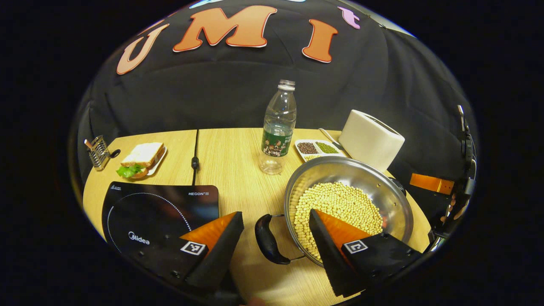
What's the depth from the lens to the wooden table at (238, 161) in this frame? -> 30.7cm
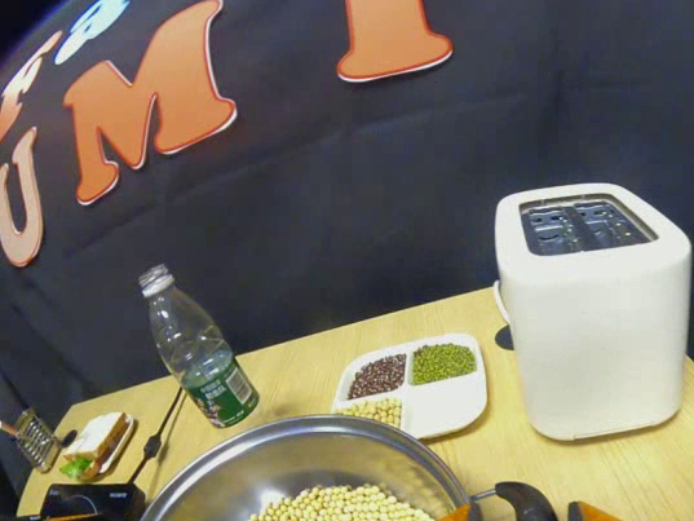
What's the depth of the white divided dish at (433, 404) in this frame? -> 31.0cm
